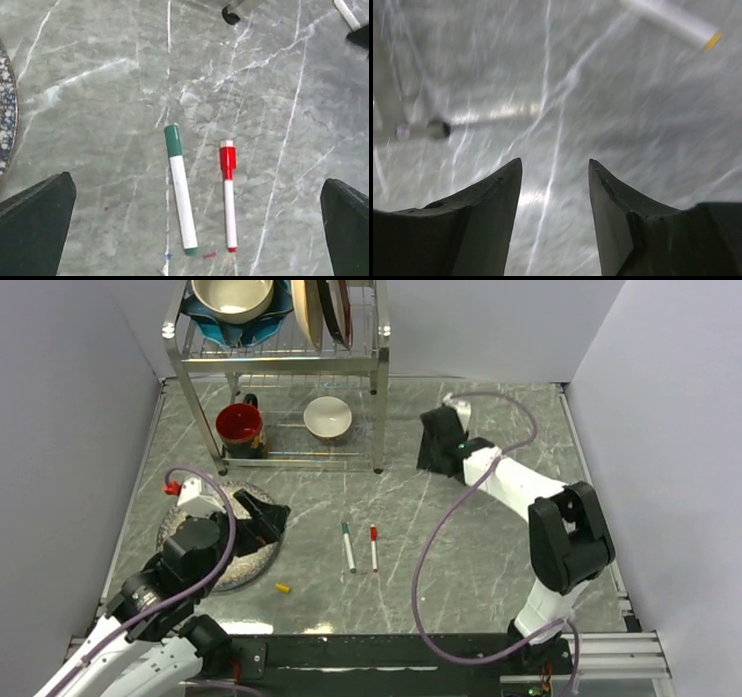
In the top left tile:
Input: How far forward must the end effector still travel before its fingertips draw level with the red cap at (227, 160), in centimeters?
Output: 18.1 centimeters
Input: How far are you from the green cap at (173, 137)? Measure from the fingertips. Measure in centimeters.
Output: 26.3 centimeters
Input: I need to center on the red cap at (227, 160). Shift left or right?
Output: right
